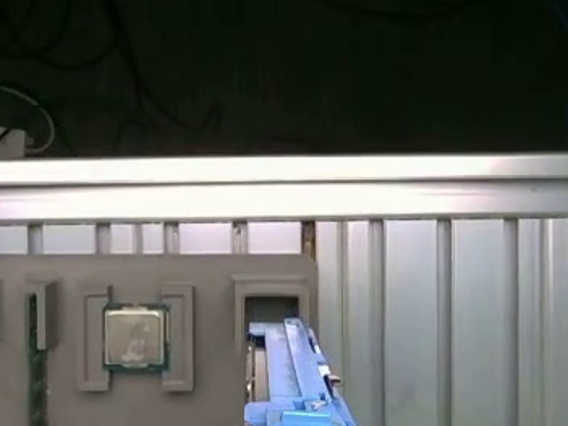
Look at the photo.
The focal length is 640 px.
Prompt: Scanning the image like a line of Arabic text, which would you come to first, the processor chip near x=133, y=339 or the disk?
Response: the disk

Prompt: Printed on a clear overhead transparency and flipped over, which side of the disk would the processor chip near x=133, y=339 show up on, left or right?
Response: right

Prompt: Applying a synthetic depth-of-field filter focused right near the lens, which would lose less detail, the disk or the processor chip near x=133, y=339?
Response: the disk

